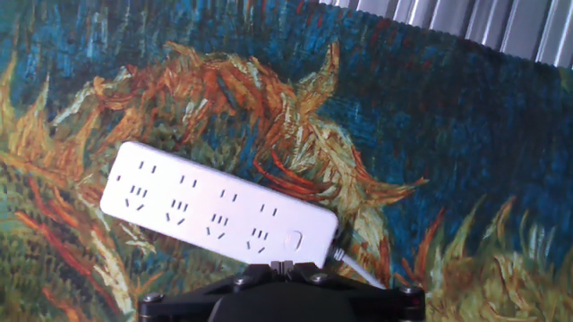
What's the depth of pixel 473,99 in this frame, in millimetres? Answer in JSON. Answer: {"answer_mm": 390}
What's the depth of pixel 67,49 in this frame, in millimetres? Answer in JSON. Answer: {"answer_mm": 457}
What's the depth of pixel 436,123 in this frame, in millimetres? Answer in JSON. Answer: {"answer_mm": 394}
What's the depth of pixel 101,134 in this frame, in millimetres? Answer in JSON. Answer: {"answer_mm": 449}
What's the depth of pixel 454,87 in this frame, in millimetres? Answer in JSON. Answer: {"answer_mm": 393}
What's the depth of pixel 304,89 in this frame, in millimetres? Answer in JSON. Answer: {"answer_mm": 416}
